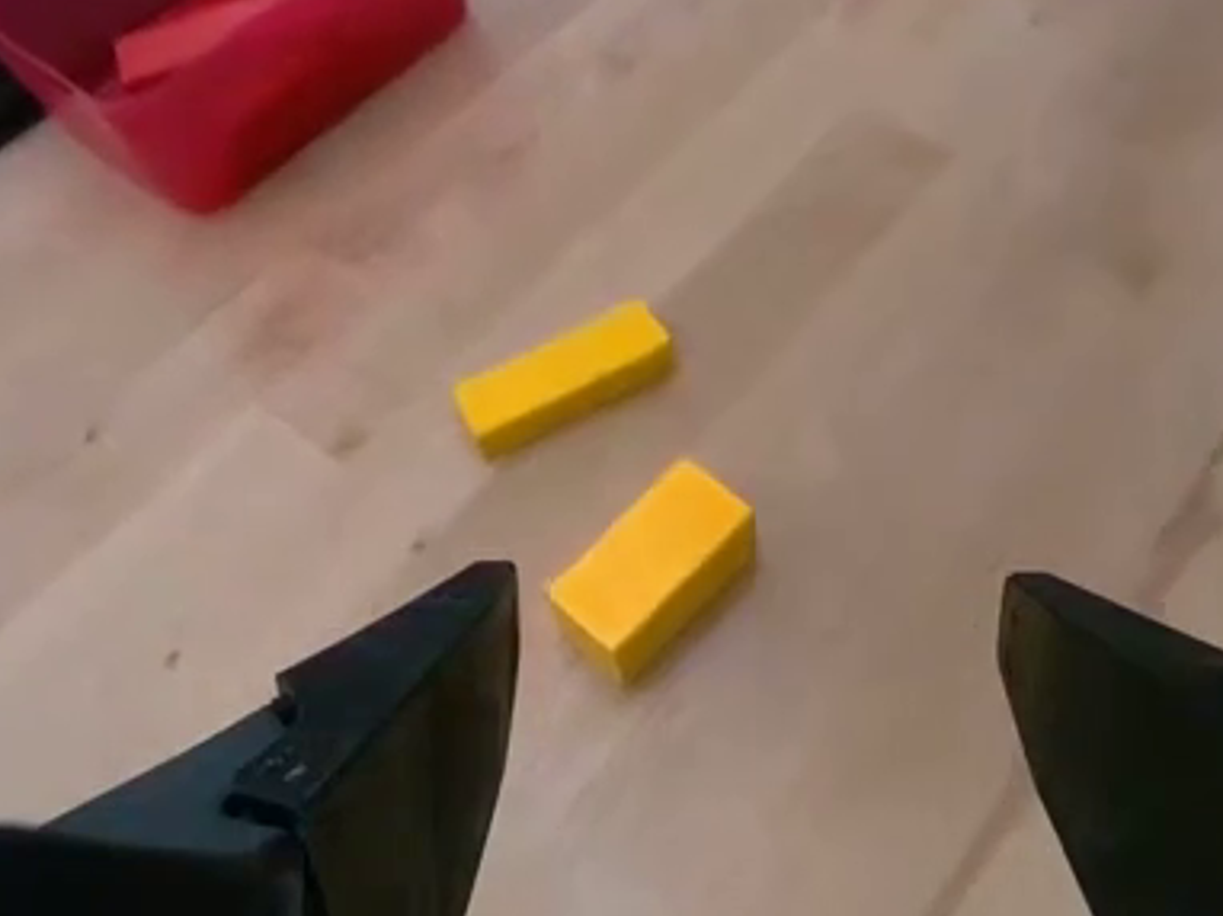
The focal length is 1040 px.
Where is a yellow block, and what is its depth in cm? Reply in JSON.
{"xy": [670, 552], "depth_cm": 30.2}
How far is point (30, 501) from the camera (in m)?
0.364
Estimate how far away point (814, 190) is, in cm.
41.3
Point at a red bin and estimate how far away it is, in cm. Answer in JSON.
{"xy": [193, 132], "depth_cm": 40.0}
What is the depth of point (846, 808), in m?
0.288
